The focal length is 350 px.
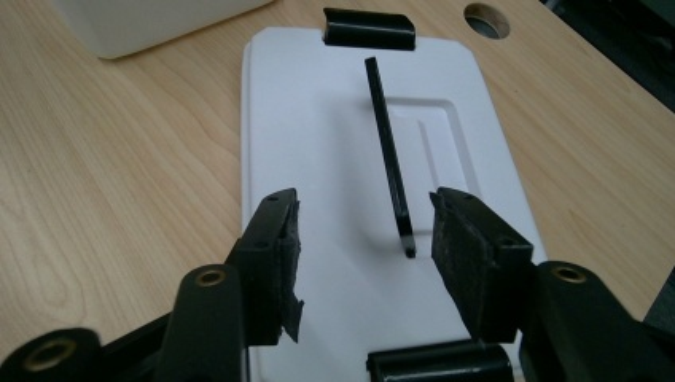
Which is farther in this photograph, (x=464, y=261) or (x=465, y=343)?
(x=465, y=343)

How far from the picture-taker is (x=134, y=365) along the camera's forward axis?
6.3cm

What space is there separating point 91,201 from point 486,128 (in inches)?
10.56

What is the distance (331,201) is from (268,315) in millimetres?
131

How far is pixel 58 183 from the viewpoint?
196mm

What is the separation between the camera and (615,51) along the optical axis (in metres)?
1.444

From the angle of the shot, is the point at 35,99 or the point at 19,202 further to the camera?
the point at 35,99

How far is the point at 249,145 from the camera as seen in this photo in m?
0.214

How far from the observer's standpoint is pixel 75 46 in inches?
9.19

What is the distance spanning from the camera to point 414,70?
0.265 m

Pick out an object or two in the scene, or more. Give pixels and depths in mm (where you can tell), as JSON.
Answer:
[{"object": "lid", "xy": [335, 159], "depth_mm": 219}, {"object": "matt black plastic handle", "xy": [386, 155]}]

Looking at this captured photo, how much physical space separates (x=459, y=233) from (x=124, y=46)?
24.0 centimetres

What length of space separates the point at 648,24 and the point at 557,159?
5.842 ft

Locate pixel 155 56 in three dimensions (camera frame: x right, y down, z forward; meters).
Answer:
(-0.129, -0.095, 0.243)

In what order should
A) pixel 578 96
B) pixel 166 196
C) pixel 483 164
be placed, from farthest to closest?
pixel 578 96
pixel 483 164
pixel 166 196

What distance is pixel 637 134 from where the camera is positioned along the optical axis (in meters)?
0.314

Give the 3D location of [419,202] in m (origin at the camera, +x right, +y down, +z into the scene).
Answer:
(0.055, 0.008, 0.231)

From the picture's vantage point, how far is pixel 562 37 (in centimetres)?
35.1
